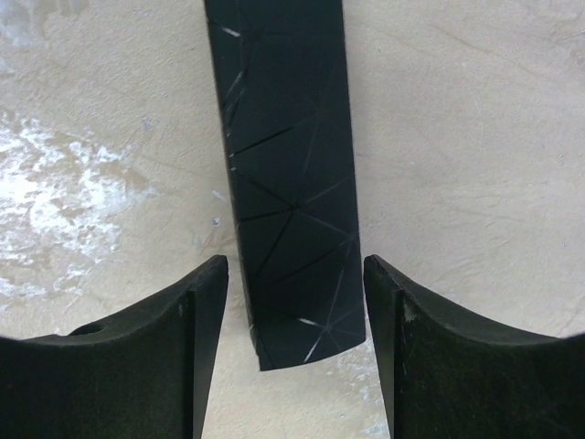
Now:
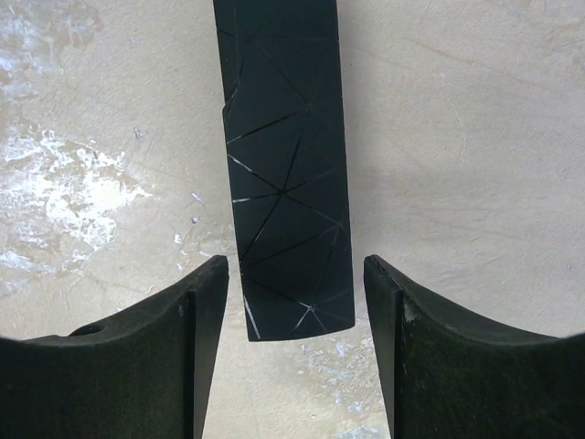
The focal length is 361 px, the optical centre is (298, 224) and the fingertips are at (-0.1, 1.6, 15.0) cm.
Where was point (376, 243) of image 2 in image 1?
[402, 234]
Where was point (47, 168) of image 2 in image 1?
[30, 167]
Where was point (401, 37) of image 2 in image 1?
[427, 24]
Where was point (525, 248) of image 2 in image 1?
[530, 230]
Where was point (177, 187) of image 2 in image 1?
[196, 185]
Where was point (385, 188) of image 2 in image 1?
[411, 178]
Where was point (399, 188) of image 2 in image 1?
[424, 178]
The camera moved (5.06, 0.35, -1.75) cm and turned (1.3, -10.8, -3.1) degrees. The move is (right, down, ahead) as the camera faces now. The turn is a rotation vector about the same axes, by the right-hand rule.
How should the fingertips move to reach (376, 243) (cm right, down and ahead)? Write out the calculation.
In image 1: (402, 234)
Lens distortion: small
Corrected for the turn = (402, 234) rotated by (-1.3, 10.8, 3.1) degrees = (480, 251)
Shift in x = 480 - 376 = 104 px
Pixels from centre = 480 - 298 = 182 px
Depth = (focal length · move right - pixels from centre · move ahead) / shift = (361 · 5.06 - 182 · (-1.75)) / 104 = (1826.66 - (-318.5)) / 104 = 2145.16 / 104 = 20.6 cm
Right of the camera = (x - centre x) · depth / focal length = (376 - 298) · 20.6 / 361 = 4.5 cm
Down from the camera = (y - centre y) · depth / focal length = (243 - 224) · 20.6 / 361 = 1.1 cm
From the fingertips = (right, down, depth) - fingertips = (4.5, 1.1, 20.6) - (-0.1, 1.6, 15.0) = (4.6, -0.5, 5.6) cm
If I closed now, would that point be between the fingertips? no
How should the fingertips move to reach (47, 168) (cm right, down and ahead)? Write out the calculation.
In image 1: (30, 167)
Lens distortion: small
Corrected for the turn = (30, 167) rotated by (-1.3, 10.8, 3.1) degrees = (127, 170)
Shift in x = 127 - 47 = 80 px
Pixels from centre = 127 - 298 = -171 px
Depth = (focal length · move right - pixels from centre · move ahead) / shift = (361 · 5.06 - (-171) · (-1.75)) / 80 = (1826.66 - 299.25) / 80 = 1527.41 / 80 = 19.1 cm
Right of the camera ≈ -13.5 cm
Down from the camera ≈ -3.0 cm
From the fingertips = (right, down, depth) - fingertips = (-13.5, -3.0, 19.1) - (-0.1, 1.6, 15.0) = (-13.4, -4.6, 4.1) cm
If I closed now, would that point be between the fingertips? no
